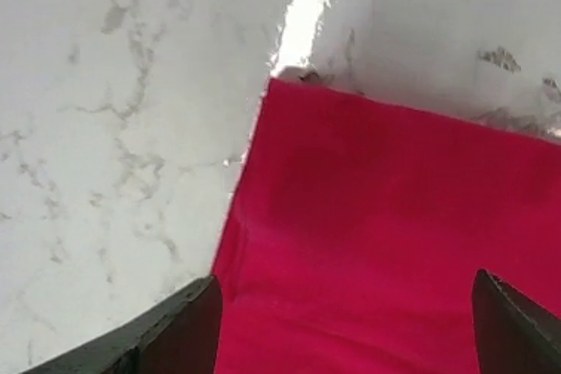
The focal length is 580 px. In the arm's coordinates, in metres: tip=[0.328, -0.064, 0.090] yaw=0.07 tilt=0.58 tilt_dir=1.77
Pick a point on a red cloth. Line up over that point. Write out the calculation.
Red cloth: at (373, 208)
Spot straight below the gripper: (359, 216)
Error right in the picture ≈ 0.005 m
Error up in the picture ≈ 0.003 m
Picture right, in the arm's axes = (cos(yaw), sin(yaw)) = (cos(0.07), sin(0.07)) = (0.998, 0.070)
Picture up, in the arm's axes = (-sin(yaw), cos(yaw)) = (-0.070, 0.998)
Move = error right × picture right + error up × picture up = 0.005 × (0.998, 0.070) + 0.003 × (-0.070, 0.998) = (0.005, 0.003) m
Target = tip + move = (0.328, -0.064) + (0.005, 0.003) = (0.333, -0.061) m
Length of the move = √(0.005² + 0.003²) = 0.006 m
Lined up before the move (within 0.02 m)? 0.006 < 0.02, so yes
